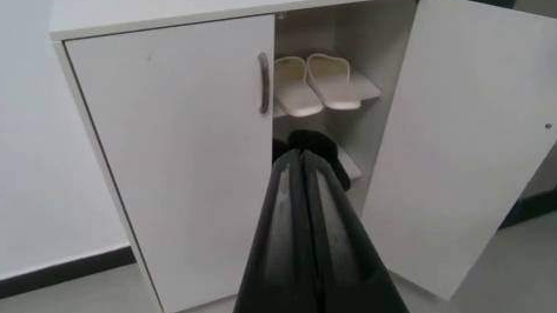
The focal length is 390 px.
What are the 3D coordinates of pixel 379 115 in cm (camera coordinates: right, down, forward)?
(21.4, -8.6, 83.3)

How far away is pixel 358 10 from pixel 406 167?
1.130ft

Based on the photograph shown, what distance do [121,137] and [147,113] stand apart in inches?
2.02

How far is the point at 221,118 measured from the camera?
23.51 inches

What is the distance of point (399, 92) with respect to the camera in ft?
2.389

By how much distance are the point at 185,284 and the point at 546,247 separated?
122.0 centimetres

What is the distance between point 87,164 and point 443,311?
3.501ft

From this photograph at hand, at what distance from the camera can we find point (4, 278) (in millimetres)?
1037

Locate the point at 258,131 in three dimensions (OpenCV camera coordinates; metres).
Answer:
(-0.034, -0.041, 0.643)

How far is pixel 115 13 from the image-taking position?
47.0 cm

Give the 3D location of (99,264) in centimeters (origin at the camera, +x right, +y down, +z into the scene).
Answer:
(-53.8, 32.3, 112.3)

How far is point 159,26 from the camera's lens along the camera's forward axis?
0.476 m

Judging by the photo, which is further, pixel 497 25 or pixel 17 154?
pixel 17 154

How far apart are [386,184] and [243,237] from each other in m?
0.338

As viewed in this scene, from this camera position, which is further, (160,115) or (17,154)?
(17,154)

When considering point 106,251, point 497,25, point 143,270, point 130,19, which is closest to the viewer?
point 130,19

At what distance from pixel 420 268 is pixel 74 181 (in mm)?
880

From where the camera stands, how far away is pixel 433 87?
2.267ft

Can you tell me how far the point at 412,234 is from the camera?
888 mm

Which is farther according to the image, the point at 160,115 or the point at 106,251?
the point at 106,251

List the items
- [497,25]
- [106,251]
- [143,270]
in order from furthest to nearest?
[106,251], [143,270], [497,25]

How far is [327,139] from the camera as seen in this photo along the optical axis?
98.8cm

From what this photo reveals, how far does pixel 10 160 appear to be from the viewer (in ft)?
2.763
